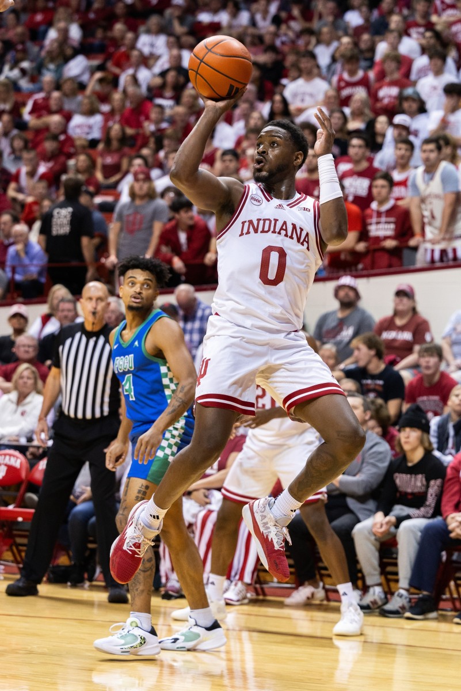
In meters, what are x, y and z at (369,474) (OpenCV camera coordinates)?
(1.11, 1.04, 7.88)

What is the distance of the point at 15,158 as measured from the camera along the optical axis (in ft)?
55.8

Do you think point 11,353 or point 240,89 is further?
point 11,353

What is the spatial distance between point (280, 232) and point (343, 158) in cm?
790

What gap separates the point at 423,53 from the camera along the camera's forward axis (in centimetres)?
1459

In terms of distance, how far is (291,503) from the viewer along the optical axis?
481 centimetres

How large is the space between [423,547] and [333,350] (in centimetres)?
276

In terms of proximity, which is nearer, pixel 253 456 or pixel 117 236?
pixel 253 456

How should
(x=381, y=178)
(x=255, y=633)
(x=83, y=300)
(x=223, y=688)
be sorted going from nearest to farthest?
(x=223, y=688) → (x=255, y=633) → (x=83, y=300) → (x=381, y=178)

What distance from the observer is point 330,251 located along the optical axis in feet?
37.8

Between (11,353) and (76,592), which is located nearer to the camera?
(76,592)

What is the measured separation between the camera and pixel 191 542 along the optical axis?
5.66 metres

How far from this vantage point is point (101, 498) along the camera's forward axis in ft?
24.5

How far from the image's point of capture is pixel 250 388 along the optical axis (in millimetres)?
4809

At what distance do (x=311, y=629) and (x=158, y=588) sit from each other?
81.8 inches

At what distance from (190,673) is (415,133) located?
9.44 meters

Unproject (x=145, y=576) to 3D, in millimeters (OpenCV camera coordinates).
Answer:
(-469, 1268, 5395)

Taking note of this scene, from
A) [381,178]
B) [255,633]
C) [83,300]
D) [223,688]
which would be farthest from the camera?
[381,178]

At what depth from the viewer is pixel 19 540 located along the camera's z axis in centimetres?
916

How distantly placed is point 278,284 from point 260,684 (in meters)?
1.91

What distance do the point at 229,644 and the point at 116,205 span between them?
354 inches

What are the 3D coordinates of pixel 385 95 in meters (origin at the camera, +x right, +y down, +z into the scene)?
(2.22, -3.57, 14.00)

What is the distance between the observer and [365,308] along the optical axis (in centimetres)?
1155
